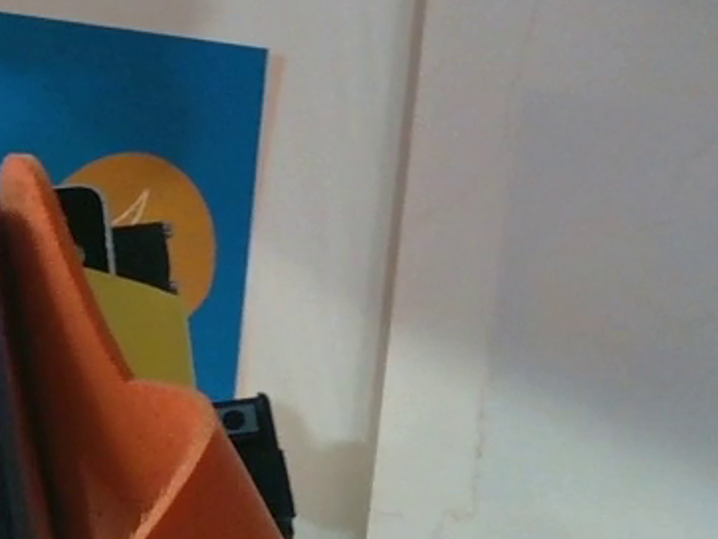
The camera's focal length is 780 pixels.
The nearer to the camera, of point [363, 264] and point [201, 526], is point [201, 526].
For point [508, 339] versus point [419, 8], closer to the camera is point [508, 339].
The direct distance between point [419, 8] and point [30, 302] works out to 68.9 cm.
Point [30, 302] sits 8.7 cm from the camera.
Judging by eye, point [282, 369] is 73.0 cm from the camera.
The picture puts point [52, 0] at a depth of 65.3 cm.
